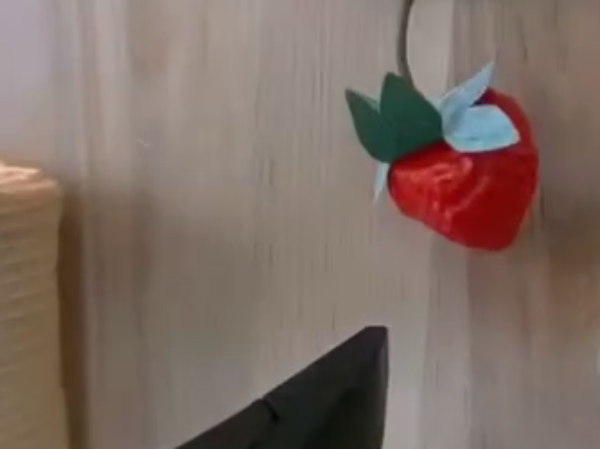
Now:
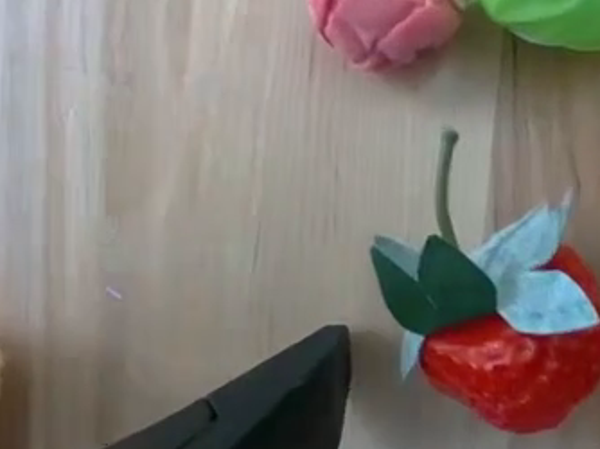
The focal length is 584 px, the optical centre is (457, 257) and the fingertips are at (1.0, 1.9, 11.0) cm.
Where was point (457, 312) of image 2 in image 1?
[413, 141]
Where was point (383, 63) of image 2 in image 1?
out of view
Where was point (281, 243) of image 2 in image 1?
[277, 99]
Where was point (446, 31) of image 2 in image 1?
out of view
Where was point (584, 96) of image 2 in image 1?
out of view
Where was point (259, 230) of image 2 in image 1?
[259, 89]
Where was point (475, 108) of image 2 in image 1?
out of view
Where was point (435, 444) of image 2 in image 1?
[408, 266]
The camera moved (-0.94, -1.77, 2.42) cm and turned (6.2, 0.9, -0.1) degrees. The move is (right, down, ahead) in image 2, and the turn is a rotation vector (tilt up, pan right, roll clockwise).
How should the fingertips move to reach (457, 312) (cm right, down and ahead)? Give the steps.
Same point in image 1: (413, 141)
Lens distortion: small
With the camera's turn undone = (413, 141) rotated by (-6.2, -0.9, 0.1) degrees = (405, 205)
Parallax in y = 205 − 312 = -107 px
Pixels from centre = 205 − 257 = -52 px
Depth = (focal length × move down − pixels from centre × move ahead) ÷ parallax = (584 × (-1.77) − (-52) × 2.42) ÷ (-107) = (-1033.68 − (-125.84)) ÷ (-107) = -907.84 ÷ (-107) = 8.5 cm
Right of the camera = (x − centre x) × depth ÷ focal length = (457 − 457) × 8.5 ÷ 584 = 0.0 cm
Down from the camera = (y − centre y) × depth ÷ focal length = (312 − 257) × 8.5 ÷ 584 = 0.8 cm
Offset = (right, down, depth) − fingertips = (0.0, 0.8, 8.5) − (1.0, 1.9, 11.0) = (-1.0, -1.1, -2.5) cm
Between the fingers? no
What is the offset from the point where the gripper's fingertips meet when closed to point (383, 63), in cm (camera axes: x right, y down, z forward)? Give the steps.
Same point in image 1: out of view, so can't triangulate
Estimated depth ≈ 9.2 cm
Right of the camera = (x − centre x) × depth ÷ focal length = (383 − 457) × 9.2 ÷ 584 = -1.2 cm
Down from the camera = (y − centre y) × depth ÷ focal length = (63 − 257) × 9.2 ÷ 584 = -3.1 cm
Offset = (right, down, depth) − fingertips = (-1.2, -3.1, 9.2) − (1.0, 1.9, 11.0) = (-2.2, -5.0, -1.8) cm
Between the fingers? no
